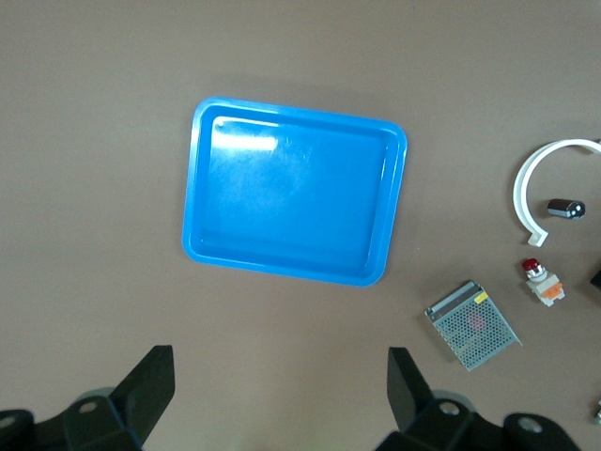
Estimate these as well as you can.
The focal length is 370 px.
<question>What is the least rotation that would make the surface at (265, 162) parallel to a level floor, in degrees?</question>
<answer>Approximately 0°.</answer>
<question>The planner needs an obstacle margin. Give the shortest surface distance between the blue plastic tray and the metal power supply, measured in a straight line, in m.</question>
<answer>Approximately 0.105m.</answer>
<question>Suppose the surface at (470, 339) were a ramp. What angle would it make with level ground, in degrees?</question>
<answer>Approximately 7°.</answer>
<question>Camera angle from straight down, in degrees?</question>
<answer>Approximately 9°.</answer>
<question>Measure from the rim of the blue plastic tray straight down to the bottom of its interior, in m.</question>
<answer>Approximately 0.029m.</answer>
